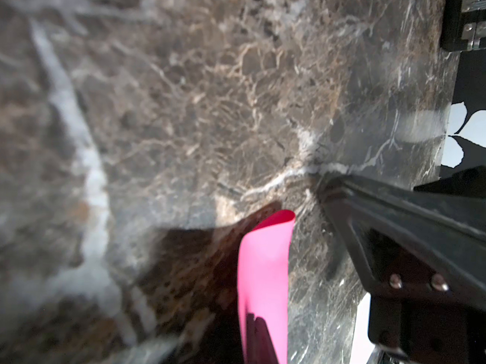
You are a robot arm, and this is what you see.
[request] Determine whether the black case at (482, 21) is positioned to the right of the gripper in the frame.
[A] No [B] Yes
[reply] B
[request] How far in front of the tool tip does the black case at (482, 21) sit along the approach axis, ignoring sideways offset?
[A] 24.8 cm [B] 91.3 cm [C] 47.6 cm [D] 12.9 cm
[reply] A
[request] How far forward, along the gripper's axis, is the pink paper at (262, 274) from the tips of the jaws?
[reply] 1.1 cm
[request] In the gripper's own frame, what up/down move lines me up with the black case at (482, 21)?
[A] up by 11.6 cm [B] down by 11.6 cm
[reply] A
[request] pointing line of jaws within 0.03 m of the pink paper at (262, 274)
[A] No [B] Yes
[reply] B
